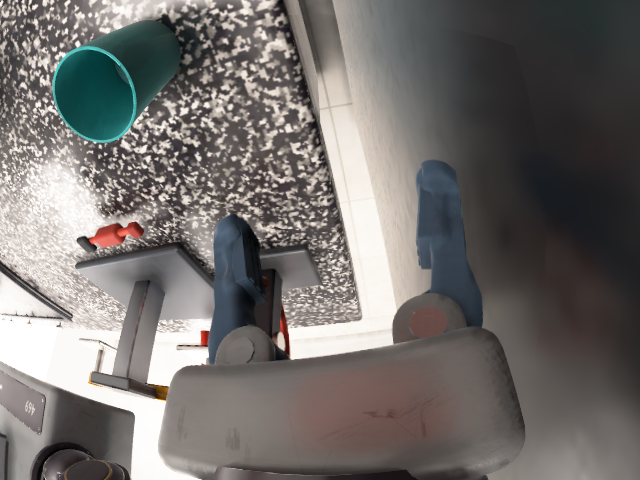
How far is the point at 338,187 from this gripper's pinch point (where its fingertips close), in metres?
1.441

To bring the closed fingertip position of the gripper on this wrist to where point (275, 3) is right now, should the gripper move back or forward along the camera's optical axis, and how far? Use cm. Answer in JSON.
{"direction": "forward", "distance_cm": 3.6}

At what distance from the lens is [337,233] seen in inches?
14.63

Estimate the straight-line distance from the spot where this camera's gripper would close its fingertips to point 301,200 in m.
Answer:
0.203

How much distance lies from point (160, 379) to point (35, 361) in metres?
1.956

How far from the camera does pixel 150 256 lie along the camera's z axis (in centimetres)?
37.1

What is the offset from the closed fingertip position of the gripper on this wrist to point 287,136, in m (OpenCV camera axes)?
(-0.035, -0.082, 0.132)

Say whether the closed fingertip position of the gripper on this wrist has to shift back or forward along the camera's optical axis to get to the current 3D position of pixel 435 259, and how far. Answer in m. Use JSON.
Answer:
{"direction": "back", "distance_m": 0.045}

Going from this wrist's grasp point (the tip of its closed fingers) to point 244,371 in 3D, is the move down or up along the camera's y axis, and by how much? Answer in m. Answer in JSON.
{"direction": "down", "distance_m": 0.041}

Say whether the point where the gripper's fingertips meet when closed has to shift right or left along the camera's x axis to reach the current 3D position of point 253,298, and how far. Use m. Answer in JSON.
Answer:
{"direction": "left", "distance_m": 0.029}

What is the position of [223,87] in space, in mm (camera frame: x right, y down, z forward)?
(-82, -129, 210)

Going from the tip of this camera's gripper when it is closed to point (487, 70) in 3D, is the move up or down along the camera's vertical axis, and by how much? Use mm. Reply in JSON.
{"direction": "up", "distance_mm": 47}

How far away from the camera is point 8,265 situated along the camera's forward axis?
42.8 centimetres

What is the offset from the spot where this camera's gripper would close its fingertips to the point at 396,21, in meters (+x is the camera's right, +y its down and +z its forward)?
(0.053, -0.152, 0.047)

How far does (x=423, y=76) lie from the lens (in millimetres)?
154

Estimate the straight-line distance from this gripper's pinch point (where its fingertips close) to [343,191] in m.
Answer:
1.464

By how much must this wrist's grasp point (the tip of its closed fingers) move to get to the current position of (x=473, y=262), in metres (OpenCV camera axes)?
(0.076, 0.026, 0.014)

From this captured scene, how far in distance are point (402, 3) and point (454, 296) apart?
18.9cm

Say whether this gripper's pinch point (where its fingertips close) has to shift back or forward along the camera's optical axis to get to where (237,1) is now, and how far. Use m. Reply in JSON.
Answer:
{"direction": "forward", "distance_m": 0.031}

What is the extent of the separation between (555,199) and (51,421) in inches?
17.82
